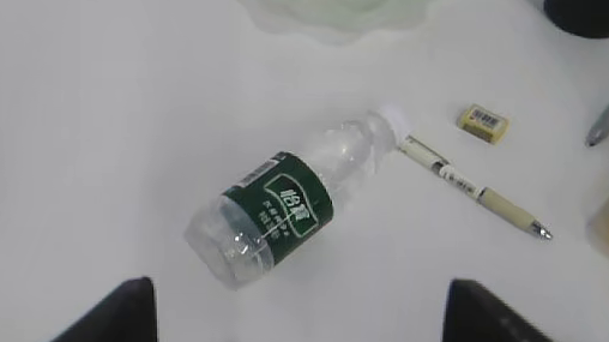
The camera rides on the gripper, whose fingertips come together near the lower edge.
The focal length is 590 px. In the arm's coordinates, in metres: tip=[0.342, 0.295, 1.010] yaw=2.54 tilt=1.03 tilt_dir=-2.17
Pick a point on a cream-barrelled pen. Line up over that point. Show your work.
Cream-barrelled pen: at (418, 151)
Going straight down, the gripper lands: below the image
Gap right in the image ~ 0.100 m
Gap up in the image ~ 0.243 m
Image right, in the arm's axes = (cos(yaw), sin(yaw)) = (cos(2.54), sin(2.54)) = (-0.824, 0.566)
Image up, in the arm's axes = (-sin(yaw), cos(yaw)) = (-0.566, -0.824)
Move = gap right * image right + gap up * image up = 0.100 * (-0.824, 0.566) + 0.243 * (-0.566, -0.824) = (-0.220, -0.144) m
New position = tip + move = (0.342, 0.295) + (-0.220, -0.144) = (0.122, 0.151) m
Distance to move = sqrt((-0.220)**2 + (-0.144)**2) = 0.263 m
Lined up before moving (within 0.02 m)? 0.263 >= 0.02, so no
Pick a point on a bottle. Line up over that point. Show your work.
Bottle: at (277, 208)
Going straight down, the gripper lands: below the image
Gap right in the image ~ -0.008 m
Gap up in the image ~ 0.160 m
Image right, in the arm's axes = (cos(yaw), sin(yaw)) = (cos(2.54), sin(2.54)) = (-0.824, 0.566)
Image up, in the arm's axes = (-sin(yaw), cos(yaw)) = (-0.566, -0.824)
Move = gap right * image right + gap up * image up = -0.008 * (-0.824, 0.566) + 0.160 * (-0.566, -0.824) = (-0.084, -0.136) m
New position = tip + move = (0.342, 0.295) + (-0.084, -0.136) = (0.258, 0.159) m
Distance to move = sqrt((-0.084)**2 + (-0.136)**2) = 0.160 m
Lined up before moving (within 0.02 m)? 0.160 >= 0.02, so no
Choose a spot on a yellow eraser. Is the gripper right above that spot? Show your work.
Yellow eraser: at (477, 121)
Going straight down, the gripper lands: below the image
Gap right in the image ~ 0.149 m
Gap up in the image ~ 0.269 m
Image right, in the arm's axes = (cos(yaw), sin(yaw)) = (cos(2.54), sin(2.54)) = (-0.824, 0.566)
Image up, in the arm's axes = (-sin(yaw), cos(yaw)) = (-0.566, -0.824)
Move = gap right * image right + gap up * image up = 0.149 * (-0.824, 0.566) + 0.269 * (-0.566, -0.824) = (-0.275, -0.137) m
New position = tip + move = (0.342, 0.295) + (-0.275, -0.137) = (0.067, 0.158) m
Distance to move = sqrt((-0.275)**2 + (-0.137)**2) = 0.307 m
Lined up (within 0.02 m)? 0.307 >= 0.02, so no
